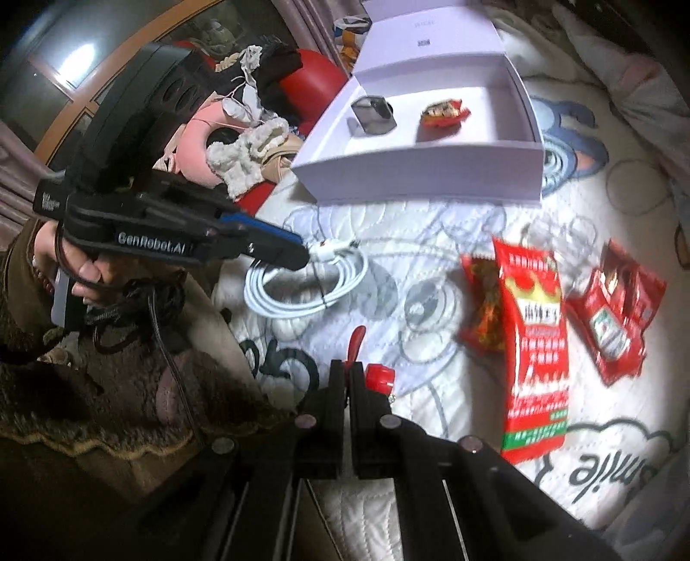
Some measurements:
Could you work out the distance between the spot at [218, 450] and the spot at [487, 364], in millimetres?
Approximately 141 millimetres
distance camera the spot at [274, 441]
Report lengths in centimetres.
Approximately 6.8 centimetres
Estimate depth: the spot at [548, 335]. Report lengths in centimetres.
Approximately 11.2 centimetres
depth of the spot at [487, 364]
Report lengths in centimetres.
Approximately 13.5 centimetres
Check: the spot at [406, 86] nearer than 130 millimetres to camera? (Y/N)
N
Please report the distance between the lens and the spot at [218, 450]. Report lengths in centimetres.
Approximately 6.0 centimetres
